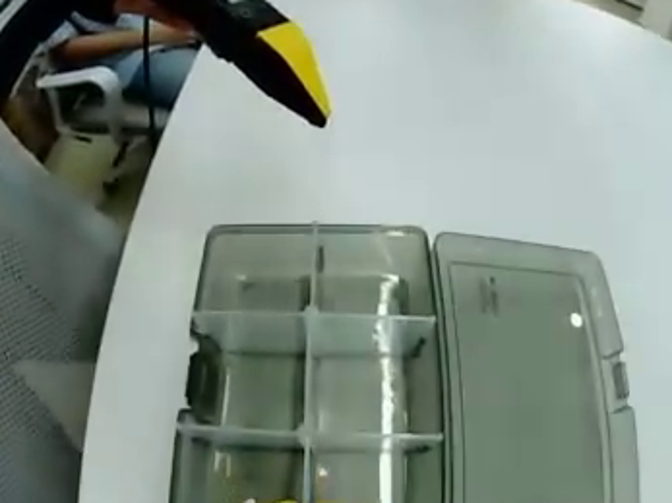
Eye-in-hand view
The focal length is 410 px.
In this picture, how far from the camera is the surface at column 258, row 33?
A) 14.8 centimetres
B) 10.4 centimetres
A) 14.8 centimetres
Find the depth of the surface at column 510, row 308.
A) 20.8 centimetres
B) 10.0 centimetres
A) 20.8 centimetres
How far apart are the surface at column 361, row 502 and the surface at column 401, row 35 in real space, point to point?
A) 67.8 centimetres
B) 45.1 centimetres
B) 45.1 centimetres
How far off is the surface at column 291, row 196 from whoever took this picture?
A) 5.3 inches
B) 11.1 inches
B) 11.1 inches
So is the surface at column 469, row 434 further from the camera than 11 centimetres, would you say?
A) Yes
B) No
A) Yes
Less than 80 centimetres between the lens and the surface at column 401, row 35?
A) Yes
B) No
A) Yes
